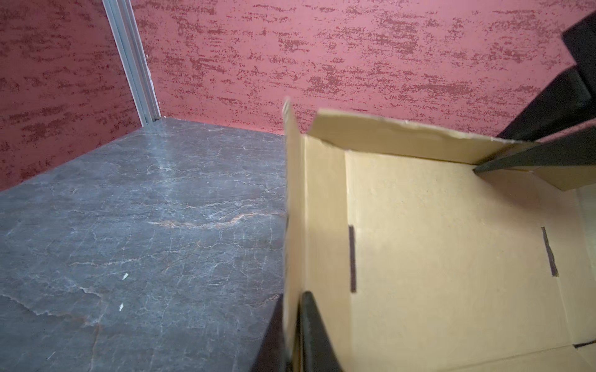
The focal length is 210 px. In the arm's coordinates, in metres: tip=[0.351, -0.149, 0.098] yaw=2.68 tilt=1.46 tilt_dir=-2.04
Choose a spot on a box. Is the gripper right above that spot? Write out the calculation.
Box: at (464, 284)
Where the gripper would land: (294, 305)
Error right in the picture ≈ 0.117 m
Error up in the picture ≈ 0.030 m
Picture right, in the arm's axes = (cos(yaw), sin(yaw)) = (cos(2.68), sin(2.68)) = (-0.895, 0.445)
Picture up, in the arm's axes = (-sin(yaw), cos(yaw)) = (-0.445, -0.895)
Move = error right * picture right + error up * picture up = 0.117 * (-0.895, 0.445) + 0.030 * (-0.445, -0.895) = (-0.118, 0.025) m
Goal = tip + move = (0.351, -0.149) + (-0.118, 0.025) = (0.233, -0.124) m
Distance to move = sqrt((-0.118)^2 + 0.025^2) = 0.121 m
Lined up (within 0.02 m)? 0.121 >= 0.02, so no
